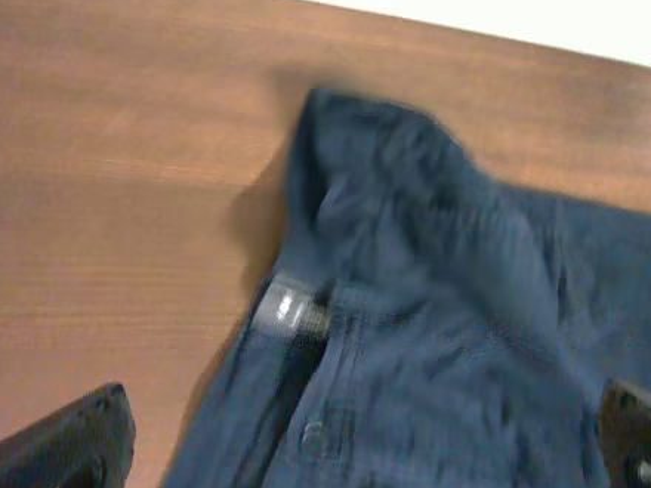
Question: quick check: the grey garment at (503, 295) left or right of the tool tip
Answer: right

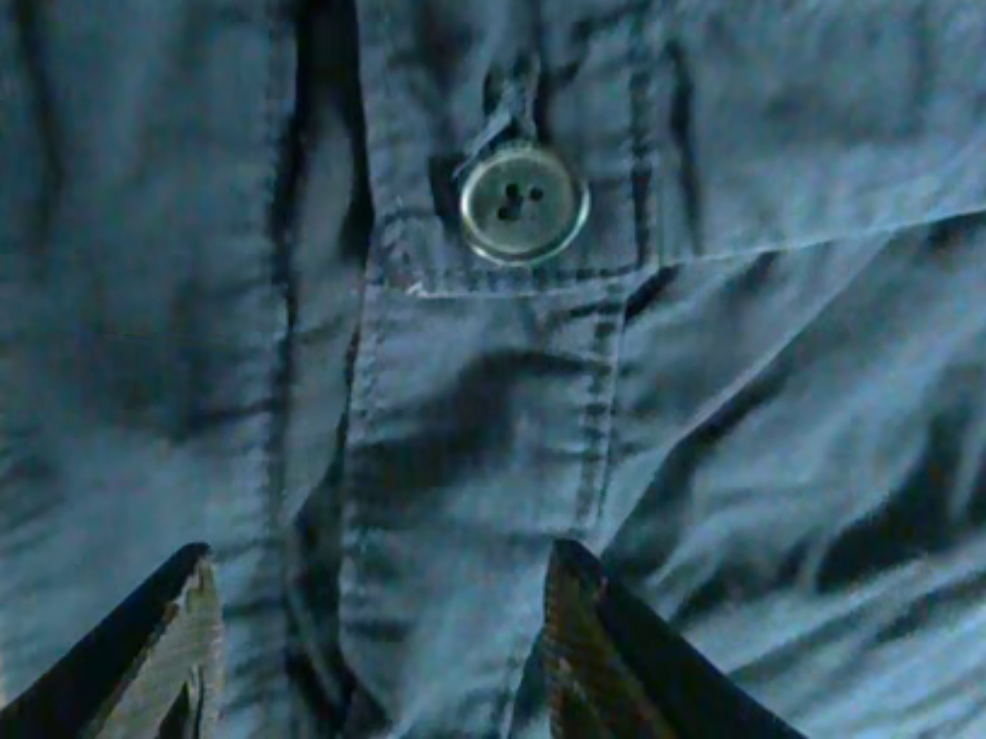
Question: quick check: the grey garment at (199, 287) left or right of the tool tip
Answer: left

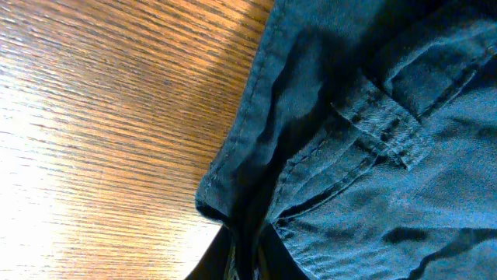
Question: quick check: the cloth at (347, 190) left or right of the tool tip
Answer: right

